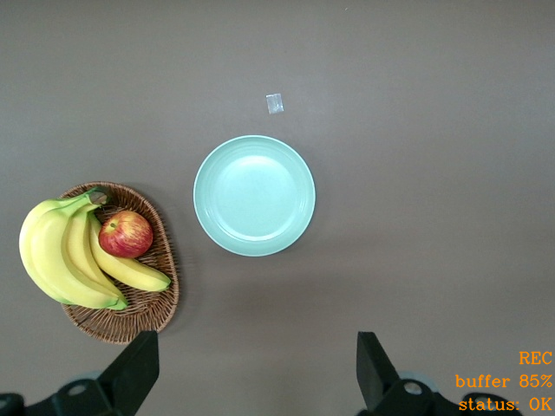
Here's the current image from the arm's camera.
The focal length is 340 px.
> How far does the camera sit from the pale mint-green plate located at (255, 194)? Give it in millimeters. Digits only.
565
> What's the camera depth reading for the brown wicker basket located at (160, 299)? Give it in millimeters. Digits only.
578
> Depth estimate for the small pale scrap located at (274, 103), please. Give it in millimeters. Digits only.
551
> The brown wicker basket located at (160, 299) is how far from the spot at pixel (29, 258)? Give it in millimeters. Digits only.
203
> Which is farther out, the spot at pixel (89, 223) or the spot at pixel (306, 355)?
spot at pixel (306, 355)
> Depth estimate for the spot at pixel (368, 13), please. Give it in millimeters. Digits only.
532
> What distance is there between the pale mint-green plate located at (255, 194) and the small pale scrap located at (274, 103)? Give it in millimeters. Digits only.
153
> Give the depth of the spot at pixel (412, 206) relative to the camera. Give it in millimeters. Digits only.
570
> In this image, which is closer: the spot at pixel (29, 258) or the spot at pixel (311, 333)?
spot at pixel (29, 258)
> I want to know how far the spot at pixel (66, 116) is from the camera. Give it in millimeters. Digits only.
557
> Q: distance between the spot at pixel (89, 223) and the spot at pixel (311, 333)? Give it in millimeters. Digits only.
415
